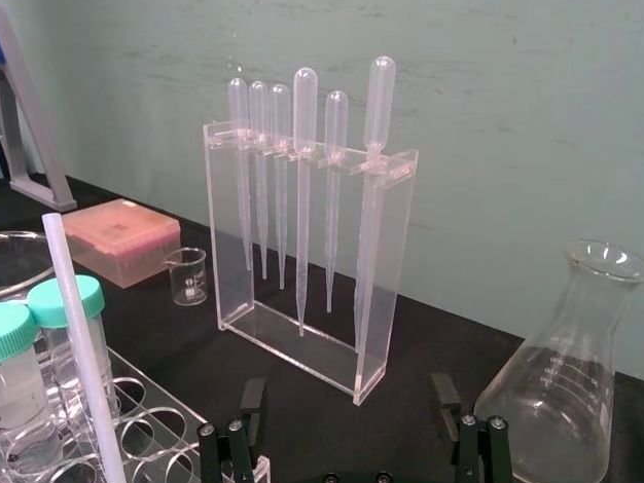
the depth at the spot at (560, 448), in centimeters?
23.6 cm

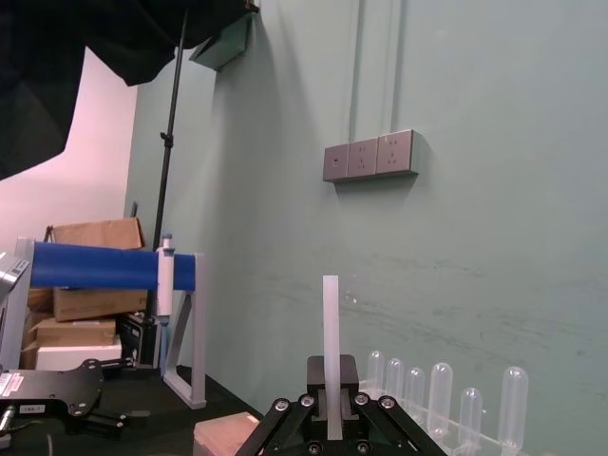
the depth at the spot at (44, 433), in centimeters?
53.2 cm

